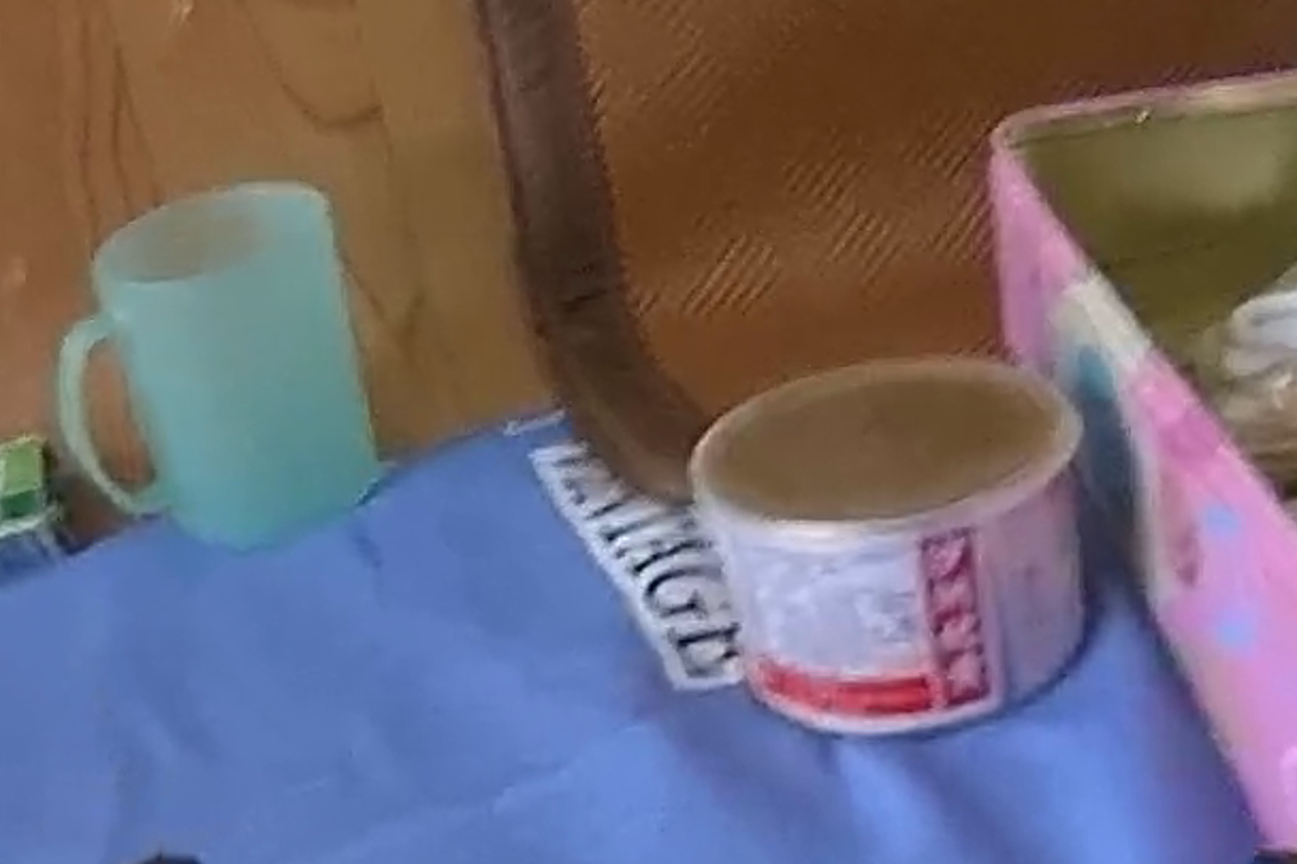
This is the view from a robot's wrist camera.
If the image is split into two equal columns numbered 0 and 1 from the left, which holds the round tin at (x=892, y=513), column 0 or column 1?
column 1

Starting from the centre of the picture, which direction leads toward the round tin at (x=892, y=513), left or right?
right

